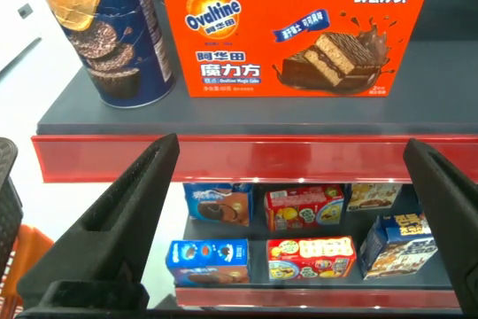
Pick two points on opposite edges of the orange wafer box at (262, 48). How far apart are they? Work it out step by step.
Actual span: about 17.3 cm
Edges: (177, 48), (405, 48)
Apparent span = 405 - 177 = 228 px
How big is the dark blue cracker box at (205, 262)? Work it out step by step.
Actual span: about 13.4 cm
Edges: (166, 263), (247, 261)
Apparent span = sqrt((247 - 166)^2 + (263 - 261)^2) = 81 px
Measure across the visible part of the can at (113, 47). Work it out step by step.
Actual span: about 6.6 cm
Edges: (79, 57), (161, 33)
Apparent span = sqrt((161 - 79)^2 + (57 - 33)^2) = 85 px
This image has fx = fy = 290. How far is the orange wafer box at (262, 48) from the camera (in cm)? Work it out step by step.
Depth = focal length * actual span / apparent span = 290 * 17.3 / 228 = 22.0 cm
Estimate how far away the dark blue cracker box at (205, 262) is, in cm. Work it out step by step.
Depth = focal length * actual span / apparent span = 290 * 13.4 / 81 = 48.0 cm
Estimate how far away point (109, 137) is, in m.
0.230
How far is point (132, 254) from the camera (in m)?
0.085
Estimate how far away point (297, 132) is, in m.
0.233
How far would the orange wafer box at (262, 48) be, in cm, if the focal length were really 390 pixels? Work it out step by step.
Depth = focal length * actual span / apparent span = 390 * 17.3 / 228 = 29.6 cm
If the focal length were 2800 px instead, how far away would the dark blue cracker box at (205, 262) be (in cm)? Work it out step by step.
Depth = focal length * actual span / apparent span = 2800 * 13.4 / 81 = 463.2 cm
